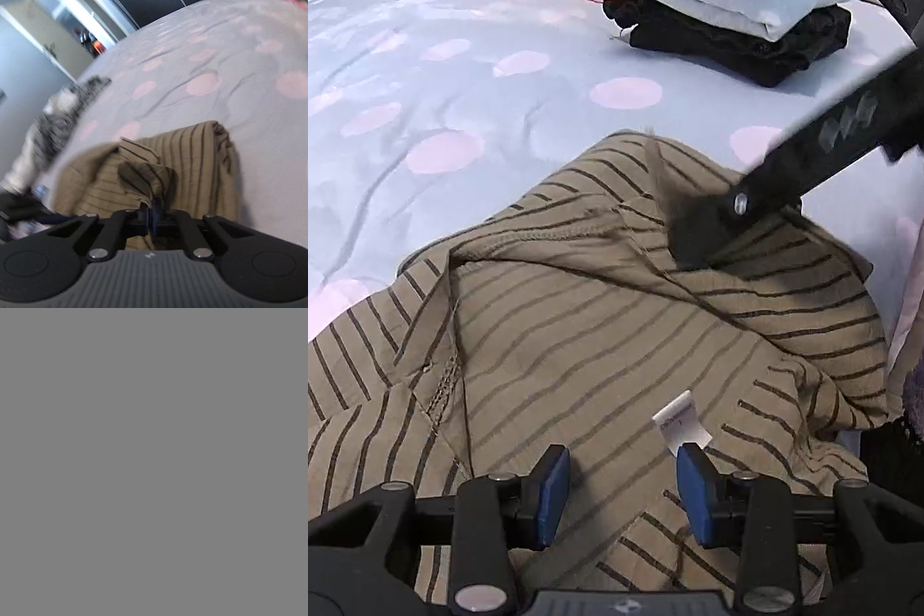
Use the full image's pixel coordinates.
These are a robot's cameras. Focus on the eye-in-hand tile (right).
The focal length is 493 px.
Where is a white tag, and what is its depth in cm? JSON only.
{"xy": [683, 418], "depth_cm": 17.6}
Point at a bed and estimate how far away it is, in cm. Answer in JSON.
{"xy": [329, 117], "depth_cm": 44.8}
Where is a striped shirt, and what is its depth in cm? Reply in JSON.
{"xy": [572, 333], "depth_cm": 19.9}
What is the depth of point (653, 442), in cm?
17.8
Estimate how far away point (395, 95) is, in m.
0.462
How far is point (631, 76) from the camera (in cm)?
45.6
